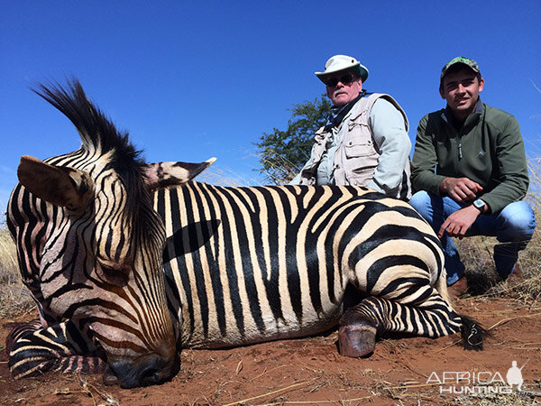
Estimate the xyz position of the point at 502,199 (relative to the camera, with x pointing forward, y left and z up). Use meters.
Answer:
(3.62, -2.33, 0.03)

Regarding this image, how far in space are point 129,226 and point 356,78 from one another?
404 centimetres

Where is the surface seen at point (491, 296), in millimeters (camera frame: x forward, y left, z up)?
(4203, -2582, -1089)

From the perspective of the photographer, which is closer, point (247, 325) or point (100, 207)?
point (100, 207)

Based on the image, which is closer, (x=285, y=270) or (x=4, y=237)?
(x=285, y=270)

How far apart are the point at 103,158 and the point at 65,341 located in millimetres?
1318

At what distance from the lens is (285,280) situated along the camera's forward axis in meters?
2.77

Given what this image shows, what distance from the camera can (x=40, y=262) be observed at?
7.40 ft

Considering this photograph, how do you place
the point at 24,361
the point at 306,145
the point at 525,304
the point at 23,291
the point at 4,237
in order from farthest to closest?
1. the point at 306,145
2. the point at 4,237
3. the point at 23,291
4. the point at 525,304
5. the point at 24,361

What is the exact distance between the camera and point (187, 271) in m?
2.67

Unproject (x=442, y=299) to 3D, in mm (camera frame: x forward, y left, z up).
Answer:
(2934, -1399, -782)

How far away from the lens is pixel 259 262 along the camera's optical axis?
2775 millimetres

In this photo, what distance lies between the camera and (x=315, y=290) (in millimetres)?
2793

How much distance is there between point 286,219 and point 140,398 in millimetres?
1592

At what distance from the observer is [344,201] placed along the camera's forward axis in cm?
307

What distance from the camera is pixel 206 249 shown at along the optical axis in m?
2.75

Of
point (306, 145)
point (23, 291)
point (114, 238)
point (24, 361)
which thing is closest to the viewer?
point (114, 238)

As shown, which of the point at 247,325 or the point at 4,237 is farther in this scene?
the point at 4,237

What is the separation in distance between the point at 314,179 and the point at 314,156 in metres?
0.36

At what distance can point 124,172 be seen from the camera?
2.23 meters

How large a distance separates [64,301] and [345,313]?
72.7 inches

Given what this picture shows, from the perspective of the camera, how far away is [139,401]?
1.99 meters

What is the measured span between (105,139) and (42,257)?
0.86m
